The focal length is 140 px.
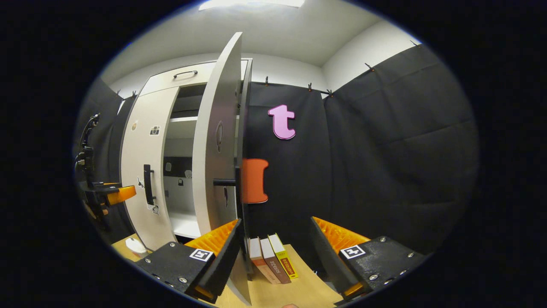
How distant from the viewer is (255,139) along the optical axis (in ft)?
2.807

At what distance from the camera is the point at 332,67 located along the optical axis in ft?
4.789

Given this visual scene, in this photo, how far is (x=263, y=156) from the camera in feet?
2.804

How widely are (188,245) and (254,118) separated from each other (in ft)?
2.927

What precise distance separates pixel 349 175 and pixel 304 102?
2.366 feet

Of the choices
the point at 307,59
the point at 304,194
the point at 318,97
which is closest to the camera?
the point at 304,194

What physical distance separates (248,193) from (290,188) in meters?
0.270

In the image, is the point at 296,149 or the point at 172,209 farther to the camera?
the point at 296,149

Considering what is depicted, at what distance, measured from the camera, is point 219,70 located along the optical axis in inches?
5.82

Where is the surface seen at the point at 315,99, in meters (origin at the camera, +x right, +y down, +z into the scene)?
(0.353, -0.565, 1.040)

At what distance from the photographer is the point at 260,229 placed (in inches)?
30.41

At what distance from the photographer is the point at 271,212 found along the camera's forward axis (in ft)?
2.650

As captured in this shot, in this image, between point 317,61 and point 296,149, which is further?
point 317,61

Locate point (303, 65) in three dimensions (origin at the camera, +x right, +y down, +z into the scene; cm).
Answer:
(45.5, -164.9, 166.8)

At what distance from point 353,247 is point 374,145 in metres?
0.789

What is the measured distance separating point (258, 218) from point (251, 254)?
43.0 cm

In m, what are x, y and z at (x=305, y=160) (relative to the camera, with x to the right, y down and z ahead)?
(0.210, 0.024, 0.914)

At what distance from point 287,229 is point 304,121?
88.7 cm

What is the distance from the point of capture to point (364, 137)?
710mm

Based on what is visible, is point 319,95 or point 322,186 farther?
point 319,95

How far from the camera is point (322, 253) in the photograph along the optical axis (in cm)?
8.2

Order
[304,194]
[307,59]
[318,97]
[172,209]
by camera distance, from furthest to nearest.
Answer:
[307,59] > [318,97] > [304,194] > [172,209]

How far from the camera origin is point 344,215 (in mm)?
771
